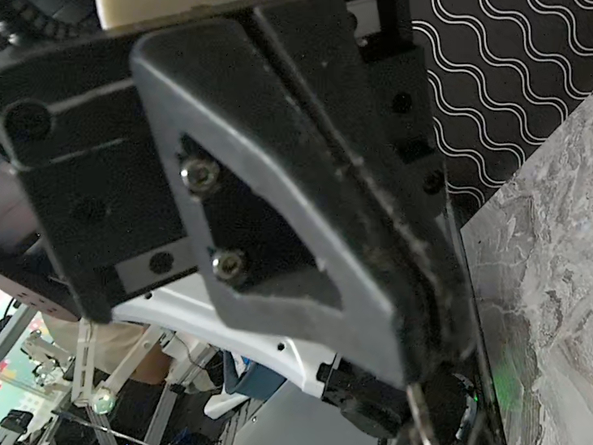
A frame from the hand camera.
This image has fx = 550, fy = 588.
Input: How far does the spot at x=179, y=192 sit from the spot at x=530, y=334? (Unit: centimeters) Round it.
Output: Close to 44cm.
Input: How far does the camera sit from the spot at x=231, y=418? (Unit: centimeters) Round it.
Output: Roughly 107cm from the viewpoint.
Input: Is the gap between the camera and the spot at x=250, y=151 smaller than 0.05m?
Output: No.
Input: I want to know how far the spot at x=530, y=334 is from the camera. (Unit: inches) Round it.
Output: Its depth is about 19in.
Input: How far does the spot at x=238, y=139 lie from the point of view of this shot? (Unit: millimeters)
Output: 97mm from the camera.
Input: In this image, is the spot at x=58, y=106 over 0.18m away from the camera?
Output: No.
